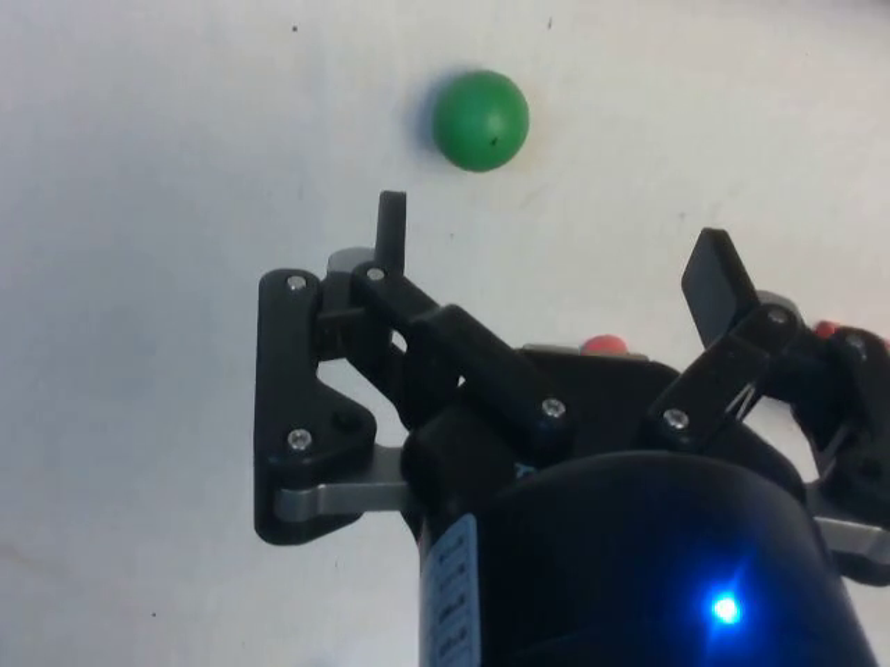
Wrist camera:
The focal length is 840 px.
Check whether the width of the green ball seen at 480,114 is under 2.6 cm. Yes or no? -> No
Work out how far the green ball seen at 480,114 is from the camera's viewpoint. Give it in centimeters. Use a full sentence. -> Relative to the camera, the green ball seen at 480,114 sits at a depth of 36.8 cm.
